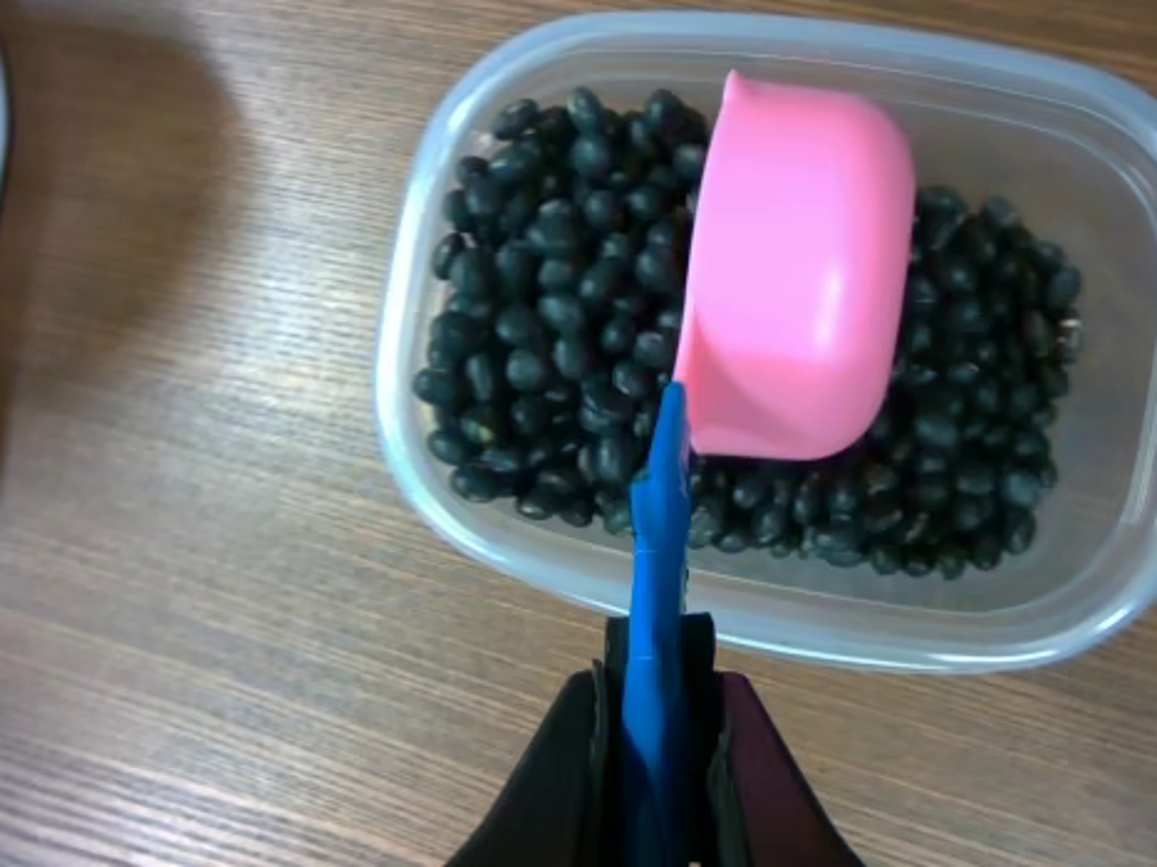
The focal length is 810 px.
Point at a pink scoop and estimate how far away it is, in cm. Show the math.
Pixel: (806, 189)
Edges: (769, 457), (824, 90)
Apparent size = √((824 − 769)² + (457 − 90)²) = 371 px
True size ≈ 6.6 cm
Depth = focal length × true size ÷ apparent size = 810 × 6.6 ÷ 371 = 14.4 cm
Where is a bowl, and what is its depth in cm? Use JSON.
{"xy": [1036, 132], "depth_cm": 15.6}
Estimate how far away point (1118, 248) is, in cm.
16.7
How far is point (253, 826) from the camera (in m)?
0.239
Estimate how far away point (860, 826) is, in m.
0.216
